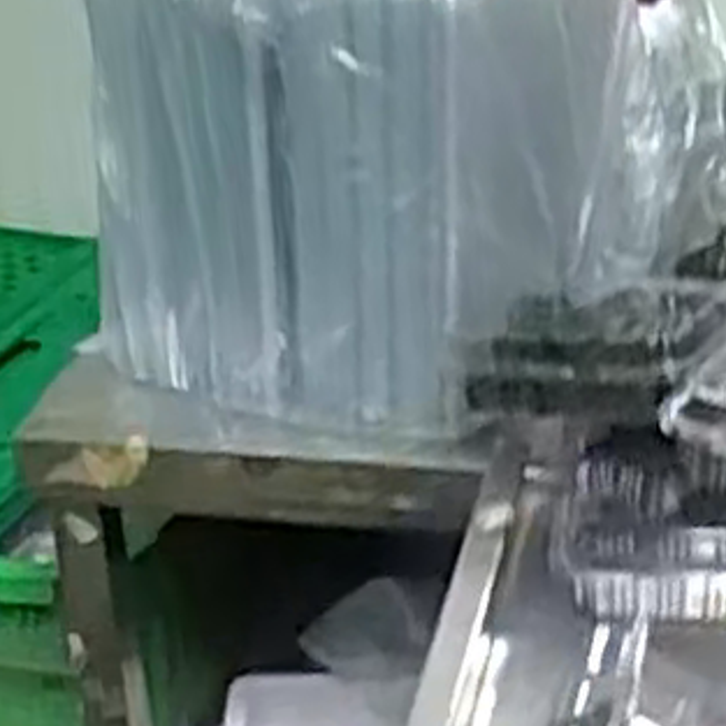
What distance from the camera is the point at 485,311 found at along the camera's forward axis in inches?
40.54

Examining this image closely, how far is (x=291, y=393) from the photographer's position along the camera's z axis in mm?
1083

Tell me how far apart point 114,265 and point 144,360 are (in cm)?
7.4

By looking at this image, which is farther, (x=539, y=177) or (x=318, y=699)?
(x=318, y=699)

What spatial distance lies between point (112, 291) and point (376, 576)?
417 millimetres

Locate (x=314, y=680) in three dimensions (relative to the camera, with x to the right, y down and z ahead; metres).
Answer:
(-0.044, 0.286, 1.465)

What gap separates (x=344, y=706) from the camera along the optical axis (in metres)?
1.44

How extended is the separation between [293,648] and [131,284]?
18.81 inches

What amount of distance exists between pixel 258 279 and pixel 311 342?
60 mm

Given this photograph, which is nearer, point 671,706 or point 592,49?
point 671,706

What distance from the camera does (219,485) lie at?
1.06m

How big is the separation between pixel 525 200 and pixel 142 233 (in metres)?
0.26

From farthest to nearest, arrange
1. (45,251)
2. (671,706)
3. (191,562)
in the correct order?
(45,251) → (191,562) → (671,706)

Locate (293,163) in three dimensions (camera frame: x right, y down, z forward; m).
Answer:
(-0.043, -0.123, 1.000)

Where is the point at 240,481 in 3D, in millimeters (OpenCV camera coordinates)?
(-79, 76, 1051)

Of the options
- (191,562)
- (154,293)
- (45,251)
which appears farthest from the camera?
(45,251)

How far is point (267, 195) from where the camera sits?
1.04 meters

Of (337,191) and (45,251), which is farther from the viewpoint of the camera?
(45,251)

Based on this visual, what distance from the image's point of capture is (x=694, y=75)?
1.28 metres

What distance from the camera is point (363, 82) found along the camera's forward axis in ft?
2.98

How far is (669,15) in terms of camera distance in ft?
4.22

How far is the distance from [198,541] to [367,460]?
1.376ft

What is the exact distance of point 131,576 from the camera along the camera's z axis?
4.716 feet
